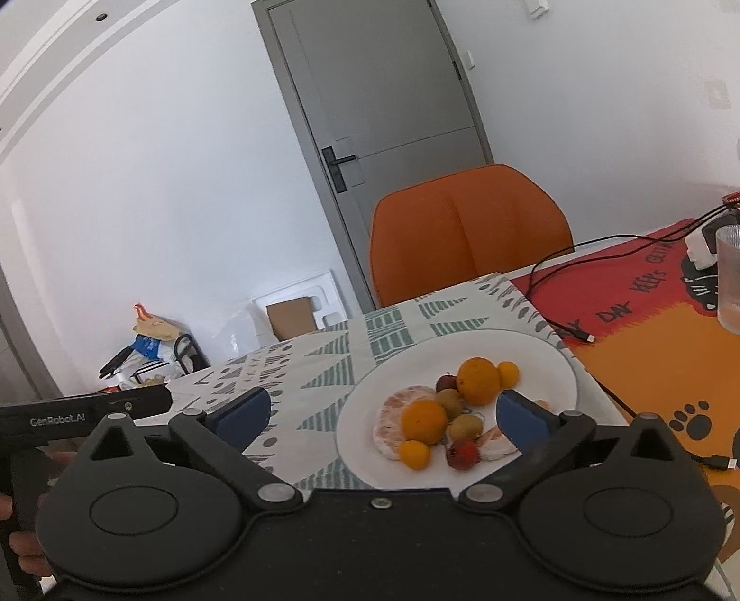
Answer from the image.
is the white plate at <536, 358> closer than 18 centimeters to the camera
Nope.
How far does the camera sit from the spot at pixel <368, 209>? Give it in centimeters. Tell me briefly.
The depth of the spot at pixel <368, 209> is 169.6 centimeters.
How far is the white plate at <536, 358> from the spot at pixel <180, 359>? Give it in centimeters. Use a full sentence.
In the real scene, the white plate at <536, 358> and the spot at pixel <180, 359> are separated by 188.8 centimeters, point to point.
